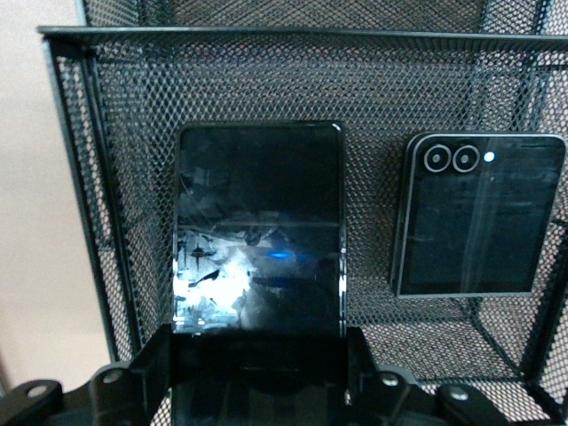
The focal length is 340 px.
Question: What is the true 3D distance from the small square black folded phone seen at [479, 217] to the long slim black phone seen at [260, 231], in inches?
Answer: 4.0 inches

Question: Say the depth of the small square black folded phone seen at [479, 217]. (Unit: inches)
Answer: 6.3 inches

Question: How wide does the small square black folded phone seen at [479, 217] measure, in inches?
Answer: 2.8 inches

